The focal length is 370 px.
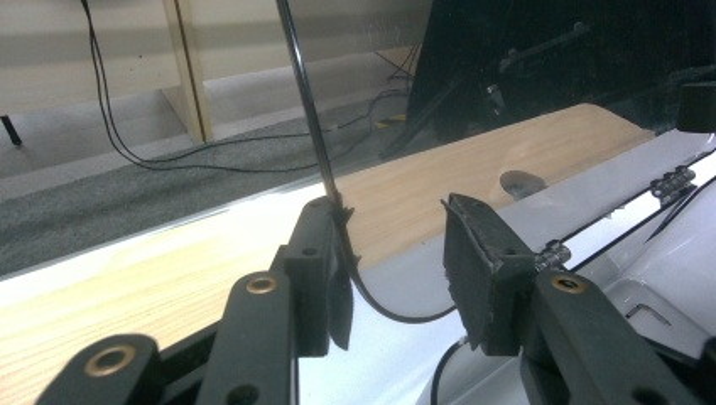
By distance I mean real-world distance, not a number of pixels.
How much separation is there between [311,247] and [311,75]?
40mm

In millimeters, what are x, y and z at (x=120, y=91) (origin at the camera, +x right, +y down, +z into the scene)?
(-704, -329, 1076)

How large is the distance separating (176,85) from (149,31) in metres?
0.18

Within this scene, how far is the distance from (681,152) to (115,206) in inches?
51.60

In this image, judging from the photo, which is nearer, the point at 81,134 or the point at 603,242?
the point at 603,242

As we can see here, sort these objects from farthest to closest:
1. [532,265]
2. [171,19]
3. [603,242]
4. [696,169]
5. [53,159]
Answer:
[53,159], [171,19], [696,169], [603,242], [532,265]

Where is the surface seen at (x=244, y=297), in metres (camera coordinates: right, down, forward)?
(-0.021, 0.017, 0.066)

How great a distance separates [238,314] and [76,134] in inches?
64.50

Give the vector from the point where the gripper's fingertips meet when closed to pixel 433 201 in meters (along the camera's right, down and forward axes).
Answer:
(0.014, -0.008, 0.003)

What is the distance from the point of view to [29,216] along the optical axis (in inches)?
41.73

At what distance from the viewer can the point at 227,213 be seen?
27.8 cm

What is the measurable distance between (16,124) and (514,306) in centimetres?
179.1

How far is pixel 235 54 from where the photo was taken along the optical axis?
122.8 centimetres

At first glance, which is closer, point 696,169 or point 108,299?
point 696,169

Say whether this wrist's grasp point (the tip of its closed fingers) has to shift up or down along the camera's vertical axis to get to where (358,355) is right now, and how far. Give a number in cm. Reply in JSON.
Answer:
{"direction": "down", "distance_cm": 7.1}

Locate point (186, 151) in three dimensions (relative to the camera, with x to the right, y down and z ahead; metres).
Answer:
(-0.627, -0.190, 1.330)

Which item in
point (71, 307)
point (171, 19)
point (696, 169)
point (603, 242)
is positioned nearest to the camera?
point (603, 242)

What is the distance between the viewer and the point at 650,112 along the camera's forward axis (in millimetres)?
182

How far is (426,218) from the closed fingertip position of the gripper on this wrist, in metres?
0.01

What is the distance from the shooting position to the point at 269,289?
6.9cm

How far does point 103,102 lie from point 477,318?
127.6cm

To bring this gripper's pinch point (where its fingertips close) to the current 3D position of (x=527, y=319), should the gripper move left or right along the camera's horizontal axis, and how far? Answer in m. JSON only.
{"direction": "right", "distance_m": 0.024}

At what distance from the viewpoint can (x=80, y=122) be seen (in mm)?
1368

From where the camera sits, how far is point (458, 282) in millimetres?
93

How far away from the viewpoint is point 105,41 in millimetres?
972

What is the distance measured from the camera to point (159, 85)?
44.67 inches

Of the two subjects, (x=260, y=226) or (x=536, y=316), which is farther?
(x=260, y=226)
